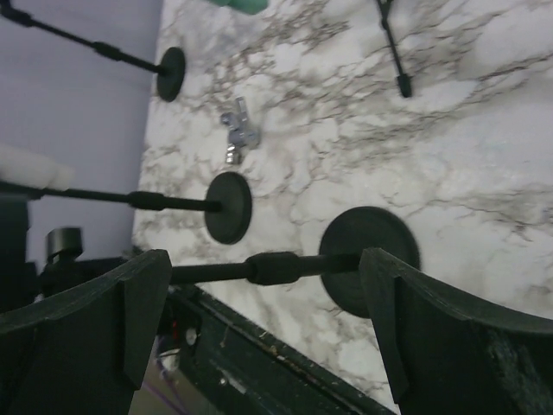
- the surface at (325, 363) to the surface at (182, 182) straight line (cm): 41.4
- the surface at (182, 182) camera range (cm): 63.6
- the surface at (433, 199) depth value (cm): 29.7
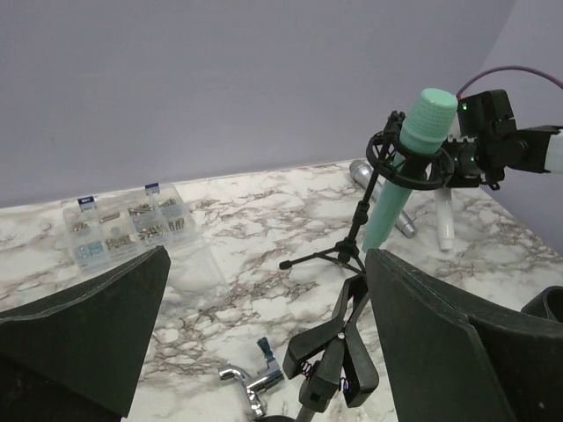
- the surface at (103, 40) to the surface at (305, 265) straight line (cm): 49.4
- the surface at (361, 32) camera range (cm): 67.9
- the surface at (103, 40) depth value (cm): 52.4
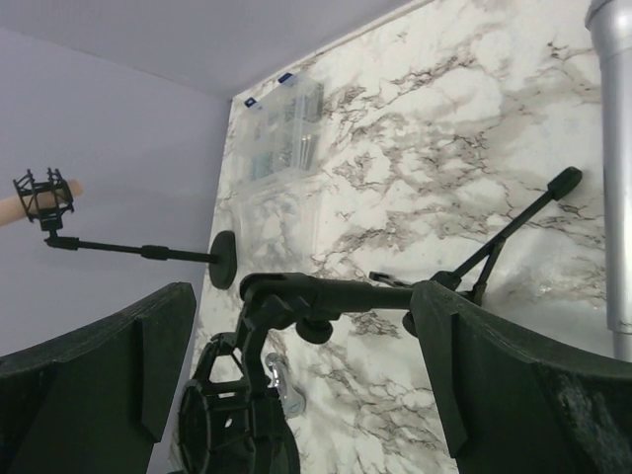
- the surface at (32, 217) to the surface at (306, 44) straight line (cm): 44.9
- the surface at (277, 376) camera range (cm): 49.8
- the surface at (309, 111) depth value (cm): 50.9
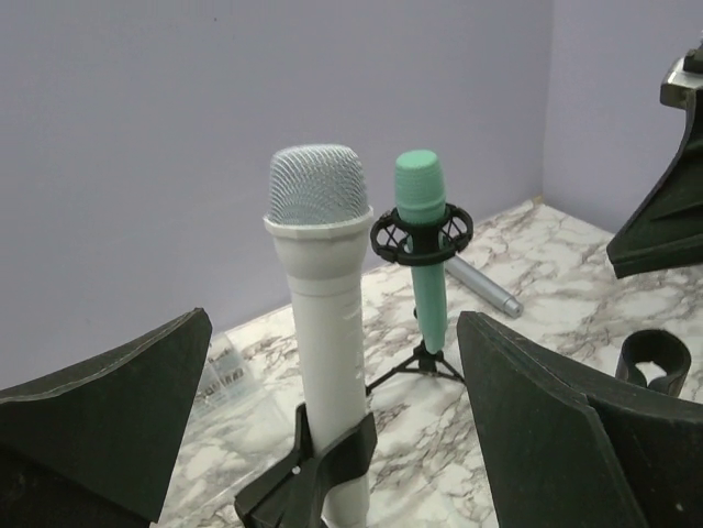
- the surface at (577, 277) to the surface at (393, 243) straight line (cm): 51.5
- the surface at (60, 451) camera range (cm): 7.5
- the surface at (298, 238) depth value (cm): 18.0
